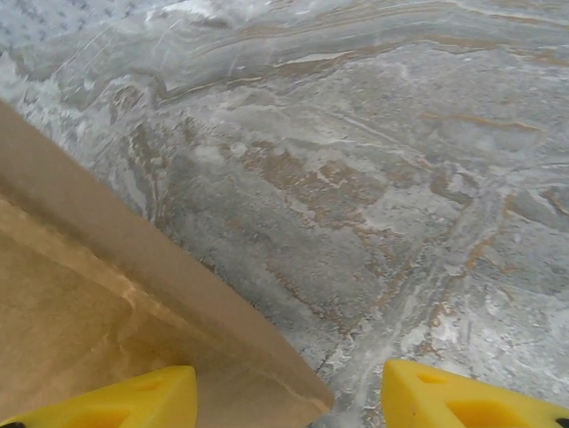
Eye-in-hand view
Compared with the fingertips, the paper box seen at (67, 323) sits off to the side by 4.9 cm left.
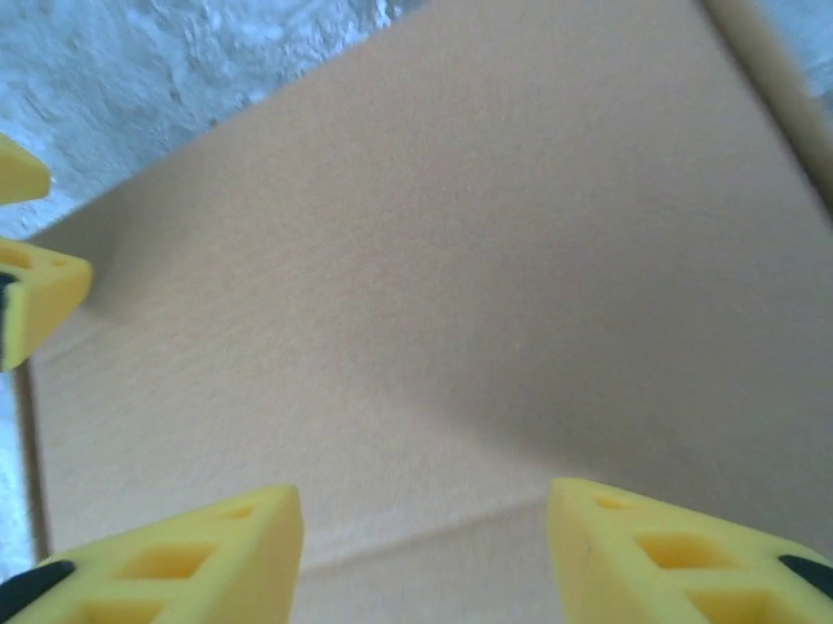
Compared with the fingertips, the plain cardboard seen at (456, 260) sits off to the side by 1.0 cm right.
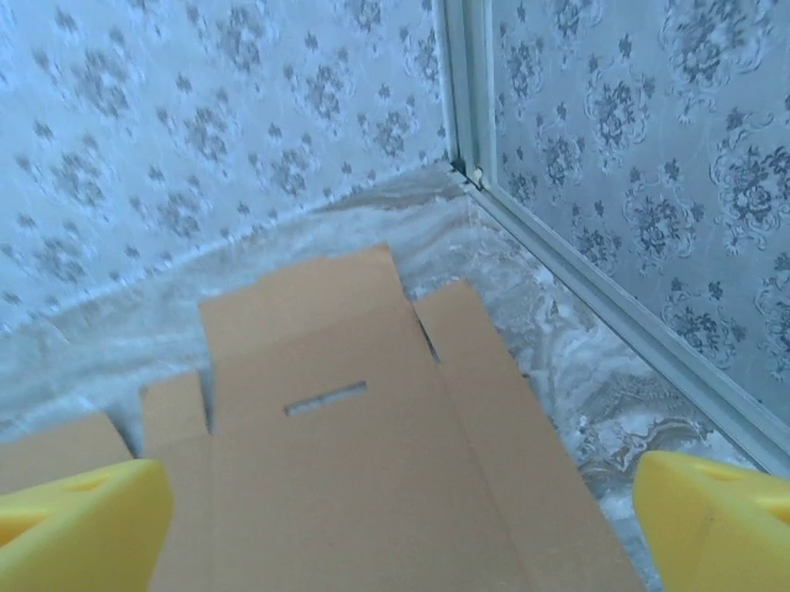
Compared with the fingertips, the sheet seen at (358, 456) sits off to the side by 2.4 cm left.
